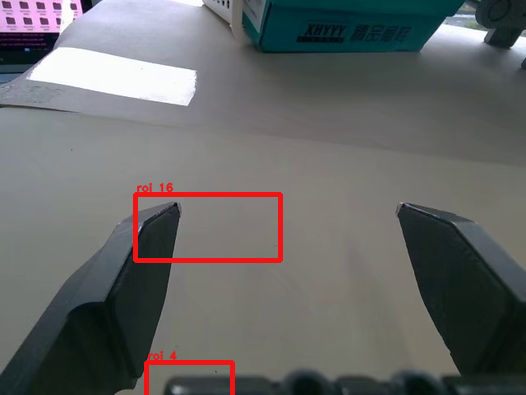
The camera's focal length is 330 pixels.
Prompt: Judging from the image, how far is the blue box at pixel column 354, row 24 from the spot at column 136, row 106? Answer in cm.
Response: 23.4

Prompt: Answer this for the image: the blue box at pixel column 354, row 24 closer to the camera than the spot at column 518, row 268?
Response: No

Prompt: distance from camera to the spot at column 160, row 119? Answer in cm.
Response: 21.0

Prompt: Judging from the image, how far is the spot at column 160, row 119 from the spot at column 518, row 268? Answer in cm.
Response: 19.9

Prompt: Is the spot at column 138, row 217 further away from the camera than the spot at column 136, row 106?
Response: No

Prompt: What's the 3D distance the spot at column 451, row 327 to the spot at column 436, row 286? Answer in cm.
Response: 1.1

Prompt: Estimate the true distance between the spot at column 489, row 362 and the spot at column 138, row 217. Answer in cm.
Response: 8.5

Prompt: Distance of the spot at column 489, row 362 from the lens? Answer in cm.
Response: 6.4

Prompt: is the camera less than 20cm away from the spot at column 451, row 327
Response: Yes

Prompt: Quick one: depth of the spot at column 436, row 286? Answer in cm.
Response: 8.2

